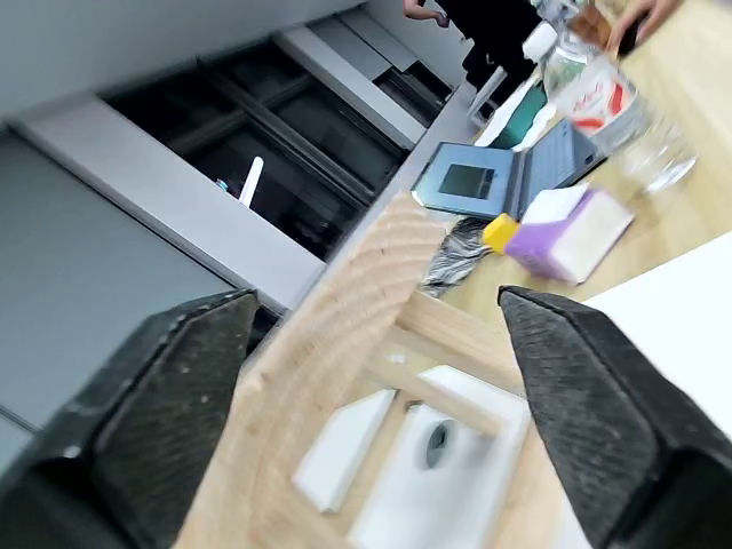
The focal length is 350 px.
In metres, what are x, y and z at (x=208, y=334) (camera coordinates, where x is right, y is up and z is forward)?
(-0.035, -0.010, 0.075)

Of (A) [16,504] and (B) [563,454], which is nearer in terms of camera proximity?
(A) [16,504]

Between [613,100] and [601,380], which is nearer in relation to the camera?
[601,380]

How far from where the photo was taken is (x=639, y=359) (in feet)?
0.197

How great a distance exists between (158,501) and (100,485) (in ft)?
0.046

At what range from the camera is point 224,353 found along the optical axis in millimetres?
81

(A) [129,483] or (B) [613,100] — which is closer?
(A) [129,483]

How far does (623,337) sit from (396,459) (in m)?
0.429

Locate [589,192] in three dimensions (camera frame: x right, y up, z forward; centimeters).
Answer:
(22.8, 9.9, 36.5)

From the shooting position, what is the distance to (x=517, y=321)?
91 mm

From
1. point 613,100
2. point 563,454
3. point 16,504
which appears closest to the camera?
point 16,504

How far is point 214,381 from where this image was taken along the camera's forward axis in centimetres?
7.5

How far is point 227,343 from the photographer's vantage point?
0.271 ft

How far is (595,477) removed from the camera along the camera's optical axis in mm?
62

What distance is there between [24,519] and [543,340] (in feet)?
0.296

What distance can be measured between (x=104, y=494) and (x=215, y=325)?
37 mm

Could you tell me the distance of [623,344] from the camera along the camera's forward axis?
0.207 ft

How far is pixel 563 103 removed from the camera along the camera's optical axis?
13.33 inches

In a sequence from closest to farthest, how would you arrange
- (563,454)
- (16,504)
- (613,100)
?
(16,504)
(563,454)
(613,100)

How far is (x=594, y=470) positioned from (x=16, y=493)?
0.085 meters

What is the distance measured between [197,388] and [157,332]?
13 millimetres

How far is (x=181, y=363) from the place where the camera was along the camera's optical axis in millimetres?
64

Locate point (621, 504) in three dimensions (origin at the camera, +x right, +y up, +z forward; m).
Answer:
(0.041, -0.036, 0.056)
